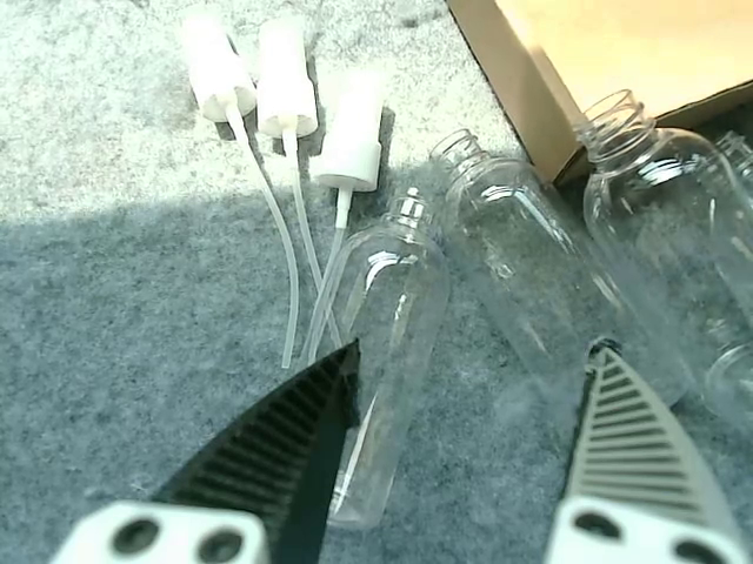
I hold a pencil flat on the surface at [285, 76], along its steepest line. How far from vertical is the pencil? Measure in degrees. 77
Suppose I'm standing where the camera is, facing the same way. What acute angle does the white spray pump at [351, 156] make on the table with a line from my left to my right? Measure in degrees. 77
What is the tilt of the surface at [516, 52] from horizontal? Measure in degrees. 87
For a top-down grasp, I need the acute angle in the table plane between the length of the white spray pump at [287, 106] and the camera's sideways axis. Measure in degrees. 88
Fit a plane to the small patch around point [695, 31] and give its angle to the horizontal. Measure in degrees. 1
